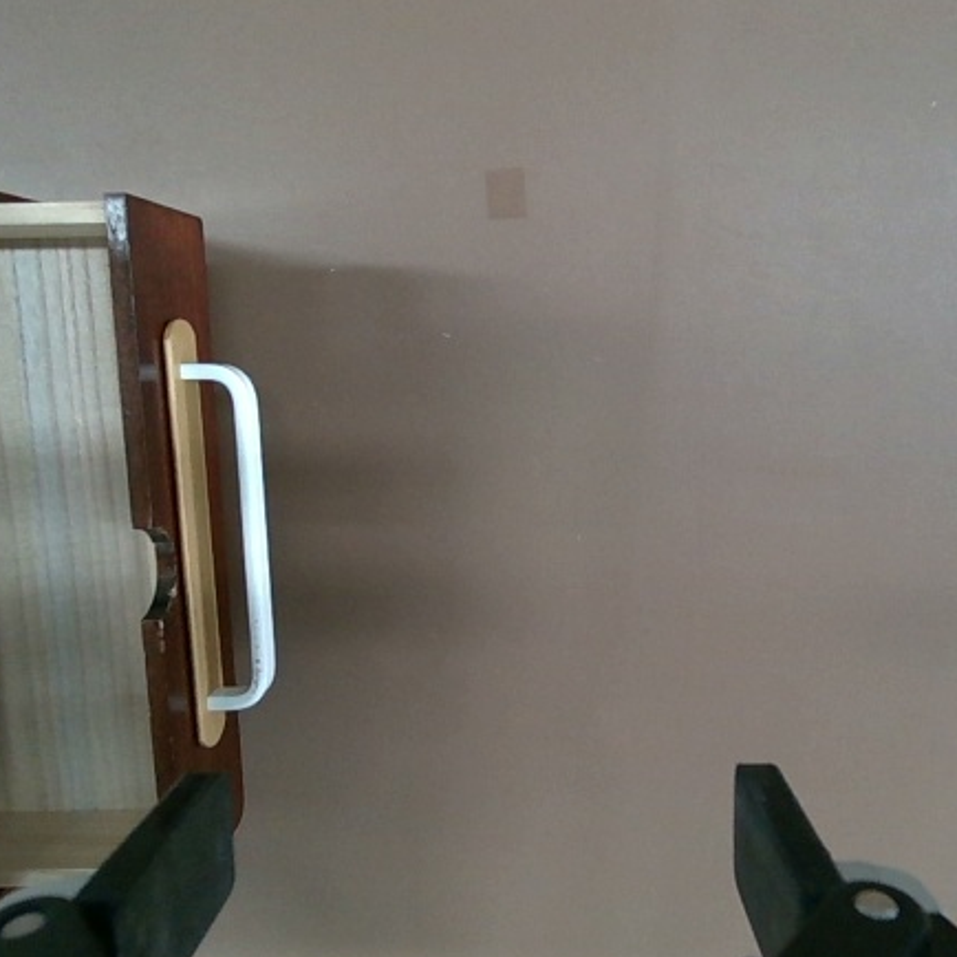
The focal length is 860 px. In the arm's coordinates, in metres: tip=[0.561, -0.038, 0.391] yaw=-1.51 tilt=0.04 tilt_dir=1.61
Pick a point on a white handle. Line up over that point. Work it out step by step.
White handle: pixel (232, 697)
Spot straight below the gripper: (541, 448)
Offset right in the picture ≈ -0.144 m
Offset up in the picture ≈ -0.097 m
Picture right, in the arm's axes = (cos(yaw), sin(yaw)) = (cos(-1.51), sin(-1.51)) = (0.061, -0.998)
Picture up, in the arm's axes = (-sin(yaw), cos(yaw)) = (0.998, 0.061)
Move = offset right × picture right + offset up × picture up = -0.144 × (0.061, -0.998) + (-0.097) × (0.998, 0.061) = (-0.106, 0.138) m
Goal = tip + move = (0.561, -0.038) + (-0.106, 0.138) = (0.455, 0.100) m
Distance to move = √((-0.106)² + 0.138²) = 0.174 m
Lined up before moving (within 0.02 m)? 0.174 ≥ 0.02, so no
